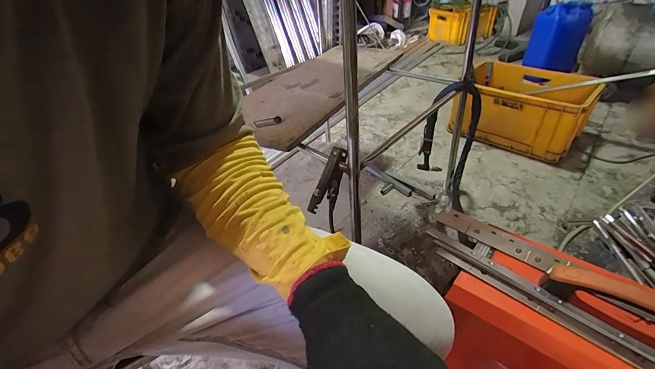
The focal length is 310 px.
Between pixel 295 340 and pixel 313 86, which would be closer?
pixel 295 340

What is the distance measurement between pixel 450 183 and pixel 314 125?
0.721 meters

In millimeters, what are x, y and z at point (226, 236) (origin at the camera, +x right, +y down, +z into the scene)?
(-100, 51, 309)

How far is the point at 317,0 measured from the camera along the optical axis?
2547 millimetres

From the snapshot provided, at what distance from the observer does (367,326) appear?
21.3 centimetres

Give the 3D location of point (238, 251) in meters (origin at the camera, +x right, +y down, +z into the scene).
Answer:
(-0.086, 0.065, 0.303)

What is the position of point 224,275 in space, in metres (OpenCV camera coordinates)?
(-0.106, 0.093, 0.323)

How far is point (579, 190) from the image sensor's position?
121.9 centimetres

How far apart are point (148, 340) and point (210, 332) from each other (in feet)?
0.190

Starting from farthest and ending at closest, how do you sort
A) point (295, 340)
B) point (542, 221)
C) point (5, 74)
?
point (542, 221)
point (295, 340)
point (5, 74)

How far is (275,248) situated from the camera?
0.277 m

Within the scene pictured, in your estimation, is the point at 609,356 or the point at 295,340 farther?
the point at 609,356

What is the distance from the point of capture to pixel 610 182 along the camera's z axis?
1202 millimetres

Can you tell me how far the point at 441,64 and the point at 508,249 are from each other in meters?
2.406

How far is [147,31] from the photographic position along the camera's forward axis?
0.687 ft

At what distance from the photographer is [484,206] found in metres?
1.166

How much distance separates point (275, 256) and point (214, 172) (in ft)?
0.375

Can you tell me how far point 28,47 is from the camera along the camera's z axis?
160 millimetres

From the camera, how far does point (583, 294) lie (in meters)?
0.470

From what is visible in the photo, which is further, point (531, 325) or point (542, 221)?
point (542, 221)

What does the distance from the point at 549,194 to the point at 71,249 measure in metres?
1.434

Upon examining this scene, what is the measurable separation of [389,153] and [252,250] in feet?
4.249

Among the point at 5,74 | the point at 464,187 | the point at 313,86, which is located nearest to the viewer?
the point at 5,74
